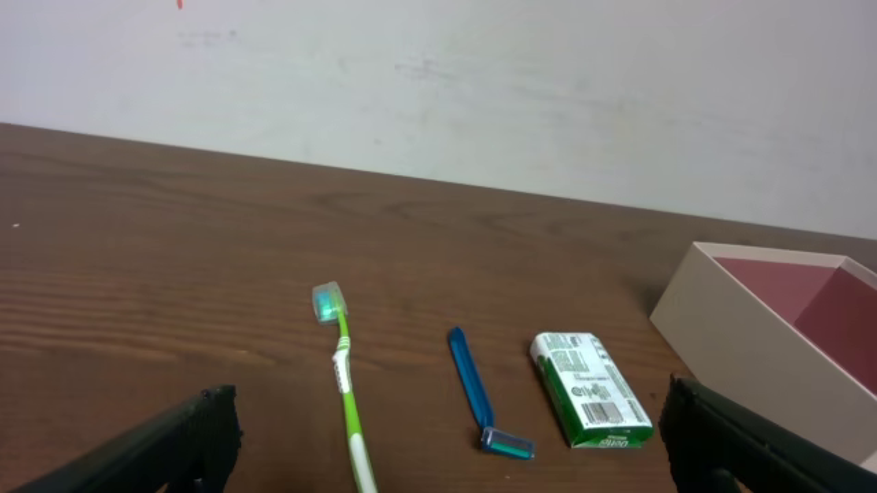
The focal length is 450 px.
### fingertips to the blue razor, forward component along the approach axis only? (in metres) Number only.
0.163

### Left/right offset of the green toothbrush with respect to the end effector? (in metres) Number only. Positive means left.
0.062

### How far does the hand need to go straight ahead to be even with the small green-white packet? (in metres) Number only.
0.159

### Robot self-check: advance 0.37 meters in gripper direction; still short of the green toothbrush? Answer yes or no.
No

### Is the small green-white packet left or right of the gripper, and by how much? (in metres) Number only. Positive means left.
-0.101

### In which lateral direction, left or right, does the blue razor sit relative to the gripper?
right

